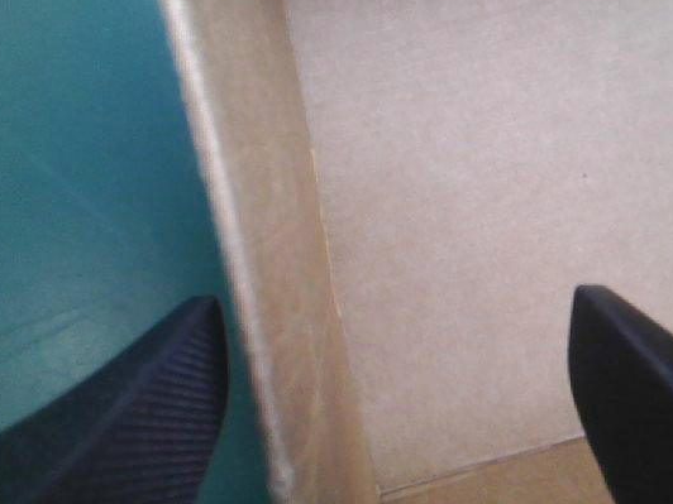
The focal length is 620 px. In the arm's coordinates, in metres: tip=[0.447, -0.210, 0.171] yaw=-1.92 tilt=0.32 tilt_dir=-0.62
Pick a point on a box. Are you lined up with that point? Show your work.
Box: at (478, 110)
Where the gripper would land: (373, 255)
Error right in the image ≈ 0.035 m
Error up in the image ≈ 0.046 m
Image right, in the arm's axes = (cos(yaw), sin(yaw)) = (cos(-1.92), sin(-1.92)) = (-0.342, -0.940)
Image up, in the arm's axes = (-sin(yaw), cos(yaw)) = (0.940, -0.342)
Move = error right × image right + error up × image up = 0.035 × (-0.342, -0.940) + 0.046 × (0.940, -0.342) = (0.031, -0.049) m
Target = tip + move = (0.447, -0.210) + (0.031, -0.049) = (0.478, -0.259) m
Length of the move = √(0.031² + (-0.049)²) = 0.058 m
Lined up (within 0.02 m)? 0.058 ≥ 0.02, so no
